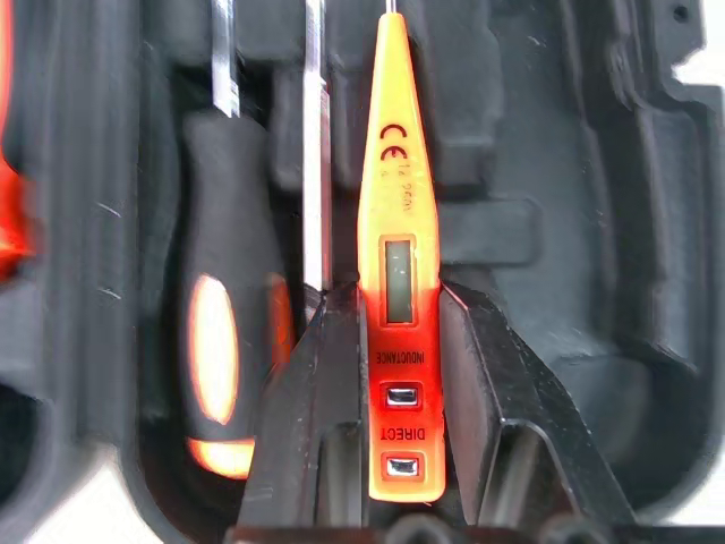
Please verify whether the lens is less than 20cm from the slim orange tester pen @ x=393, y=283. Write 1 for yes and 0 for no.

1

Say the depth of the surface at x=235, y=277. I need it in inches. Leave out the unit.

3.8

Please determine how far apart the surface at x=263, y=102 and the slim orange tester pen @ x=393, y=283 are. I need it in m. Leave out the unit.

0.056

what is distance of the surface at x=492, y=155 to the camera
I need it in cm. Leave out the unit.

10.6

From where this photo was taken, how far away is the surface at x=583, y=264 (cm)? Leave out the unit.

12.1

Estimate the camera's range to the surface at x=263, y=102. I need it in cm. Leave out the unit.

10.8

